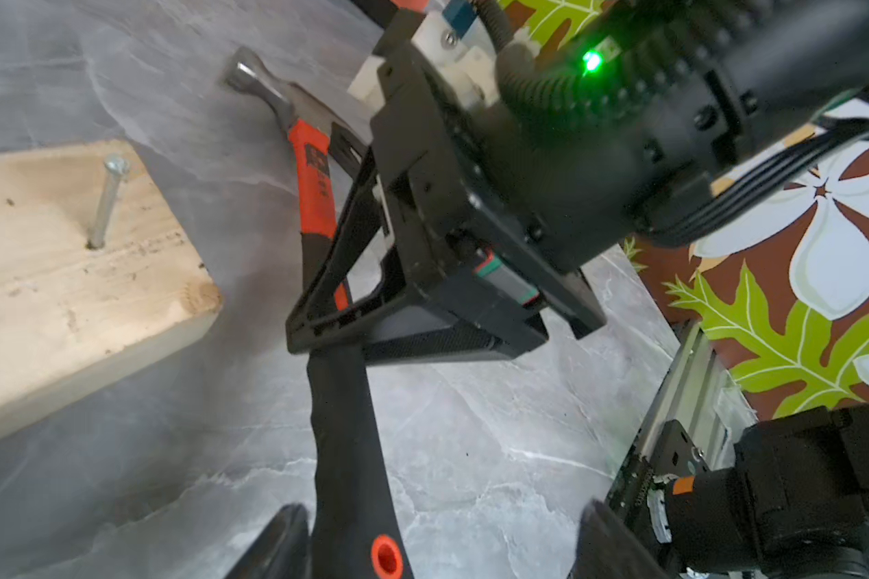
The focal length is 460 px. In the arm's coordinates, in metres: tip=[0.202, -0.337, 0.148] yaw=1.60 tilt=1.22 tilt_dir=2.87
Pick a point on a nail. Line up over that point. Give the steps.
Nail: pixel (117, 168)
Spot straight below the gripper: (347, 554)
Error right in the image ≈ -0.083 m
Error up in the image ≈ 0.091 m
Image right, in the arm's axes = (cos(yaw), sin(yaw)) = (cos(1.60), sin(1.60)) = (-0.029, 1.000)
Image up, in the arm's axes = (-sin(yaw), cos(yaw)) = (-1.000, -0.029)
Move = error right × image right + error up × image up = -0.083 × (-0.029, 1.000) + 0.091 × (-1.000, -0.029) = (-0.089, -0.086) m
Goal = tip + move = (0.202, -0.337) + (-0.089, -0.086) = (0.113, -0.423) m
Distance to move = √((-0.089)² + (-0.086)²) = 0.124 m
Lined up before moving (within 0.02 m)? 0.124 ≥ 0.02, so no
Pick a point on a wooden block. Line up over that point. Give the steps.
Wooden block: pixel (7, 319)
Spot straight below the gripper: (347, 554)
Error right in the image ≈ -0.094 m
Error up in the image ≈ 0.059 m
Image right, in the arm's axes = (cos(yaw), sin(yaw)) = (cos(1.60), sin(1.60)) = (-0.029, 1.000)
Image up, in the arm's axes = (-sin(yaw), cos(yaw)) = (-1.000, -0.029)
Move = error right × image right + error up × image up = -0.094 × (-0.029, 1.000) + 0.059 × (-1.000, -0.029) = (-0.056, -0.096) m
Goal = tip + move = (0.202, -0.337) + (-0.056, -0.096) = (0.146, -0.433) m
Distance to move = √((-0.056)² + (-0.096)²) = 0.111 m
Lined up before moving (within 0.02 m)? 0.111 ≥ 0.02, so no
